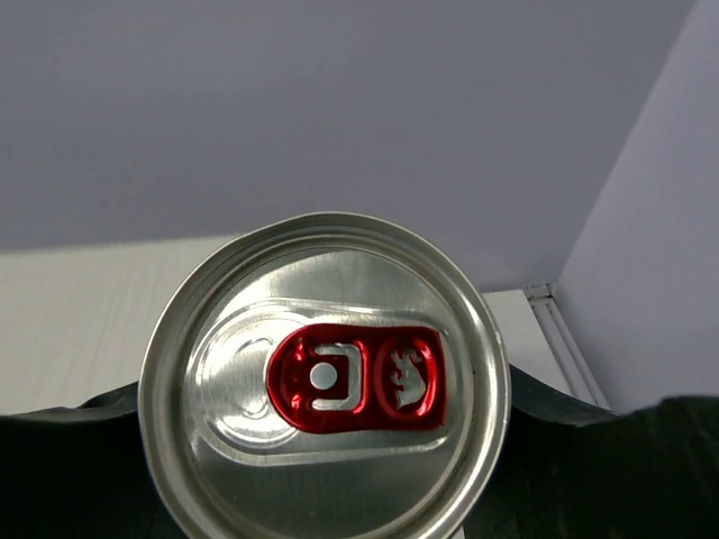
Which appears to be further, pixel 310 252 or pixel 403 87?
pixel 403 87

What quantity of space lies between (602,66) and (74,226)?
0.706 m

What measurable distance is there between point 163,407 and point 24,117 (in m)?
0.560

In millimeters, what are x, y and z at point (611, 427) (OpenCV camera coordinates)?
(23, 15, 42)

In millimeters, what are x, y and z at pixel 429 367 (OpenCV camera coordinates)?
(10, 17, 75)

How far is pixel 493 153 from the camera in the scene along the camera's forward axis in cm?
60.0

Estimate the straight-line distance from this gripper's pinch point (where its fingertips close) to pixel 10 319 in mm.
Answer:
386

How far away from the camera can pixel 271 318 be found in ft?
0.253

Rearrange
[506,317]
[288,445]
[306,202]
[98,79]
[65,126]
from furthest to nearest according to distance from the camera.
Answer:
1. [506,317]
2. [306,202]
3. [65,126]
4. [98,79]
5. [288,445]

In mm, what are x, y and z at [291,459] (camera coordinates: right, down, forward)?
(-12, 30, 70)

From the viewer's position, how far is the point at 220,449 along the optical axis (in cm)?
7.1

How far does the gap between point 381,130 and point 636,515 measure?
545mm

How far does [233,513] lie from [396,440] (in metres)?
0.028

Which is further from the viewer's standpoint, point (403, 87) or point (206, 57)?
point (403, 87)

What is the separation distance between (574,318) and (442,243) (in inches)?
11.95

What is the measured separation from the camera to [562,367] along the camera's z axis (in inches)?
29.03

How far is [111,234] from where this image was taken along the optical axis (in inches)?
24.02

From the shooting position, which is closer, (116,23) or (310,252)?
(310,252)

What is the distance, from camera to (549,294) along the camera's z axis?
2.800ft

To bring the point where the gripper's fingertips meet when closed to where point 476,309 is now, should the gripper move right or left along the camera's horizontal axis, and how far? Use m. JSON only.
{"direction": "right", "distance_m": 0.025}

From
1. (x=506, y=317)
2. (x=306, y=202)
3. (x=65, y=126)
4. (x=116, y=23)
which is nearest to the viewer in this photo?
(x=116, y=23)

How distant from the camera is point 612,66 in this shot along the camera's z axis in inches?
20.73

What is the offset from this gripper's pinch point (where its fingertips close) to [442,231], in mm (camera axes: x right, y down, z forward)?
(121, -74, 552)

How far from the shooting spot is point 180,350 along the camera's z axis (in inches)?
2.97

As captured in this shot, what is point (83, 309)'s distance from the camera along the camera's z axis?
15.28 inches

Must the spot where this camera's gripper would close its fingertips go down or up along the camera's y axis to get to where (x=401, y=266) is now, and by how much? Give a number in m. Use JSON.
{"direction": "up", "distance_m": 0.019}
